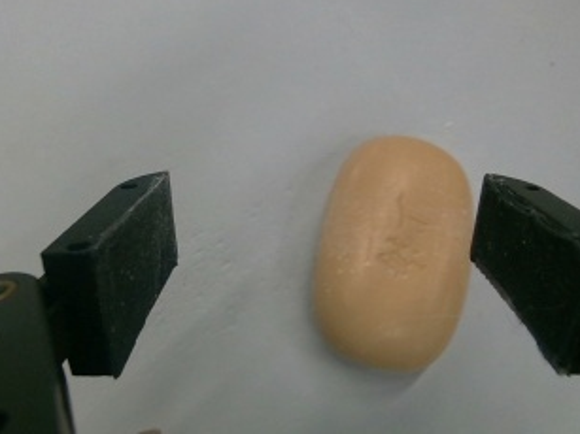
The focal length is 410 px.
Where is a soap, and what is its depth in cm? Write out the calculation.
Location: (392, 253)
Edges: (372, 367), (418, 139)
Apparent span = √((418 - 372)² + (367 - 139)²) = 233 px
True span ≈ 9.1 cm
Distance = focal length × true span / apparent span = 410 × 9.1 / 233 = 16.0 cm
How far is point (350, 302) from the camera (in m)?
0.146
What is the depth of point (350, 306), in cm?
14.6
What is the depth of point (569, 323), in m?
0.074
